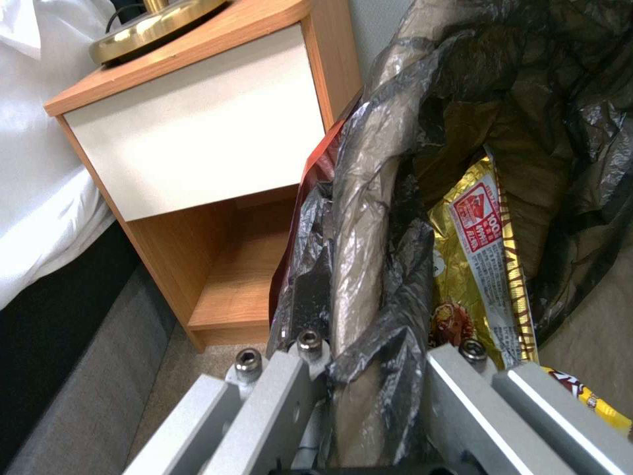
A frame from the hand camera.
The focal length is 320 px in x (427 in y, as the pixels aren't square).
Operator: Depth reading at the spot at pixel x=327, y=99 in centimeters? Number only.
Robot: 35.9
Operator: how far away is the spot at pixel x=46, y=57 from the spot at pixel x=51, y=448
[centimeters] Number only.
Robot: 37.6
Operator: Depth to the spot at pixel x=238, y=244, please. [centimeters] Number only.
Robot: 72.7
